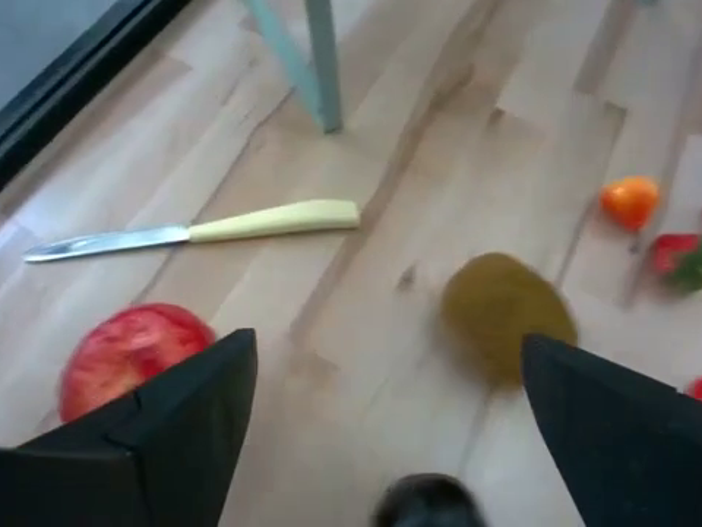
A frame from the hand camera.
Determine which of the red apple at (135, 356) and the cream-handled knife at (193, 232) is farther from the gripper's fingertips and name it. cream-handled knife
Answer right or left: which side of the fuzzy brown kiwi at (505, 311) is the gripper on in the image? left
